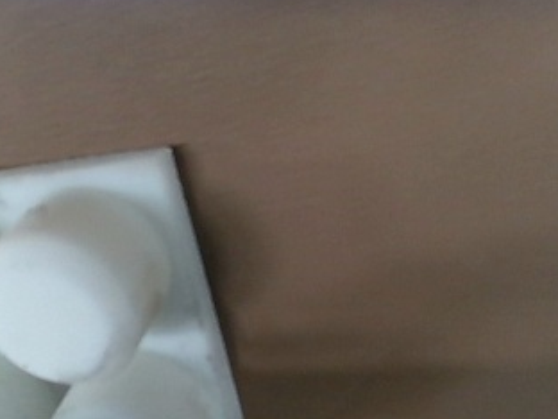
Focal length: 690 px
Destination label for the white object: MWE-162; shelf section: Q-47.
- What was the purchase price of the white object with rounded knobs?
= The purchase price cannot be determined from the photo.
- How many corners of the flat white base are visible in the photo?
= One corner of the flat white base is visible.
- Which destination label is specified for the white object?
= The specified destination label is MWE-162.
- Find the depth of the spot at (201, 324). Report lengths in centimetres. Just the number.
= 11.3
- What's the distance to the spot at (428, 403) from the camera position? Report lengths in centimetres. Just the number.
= 12.0
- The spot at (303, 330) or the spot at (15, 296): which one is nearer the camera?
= spot at (15, 296)
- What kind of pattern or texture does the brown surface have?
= A faint, wood-like grain
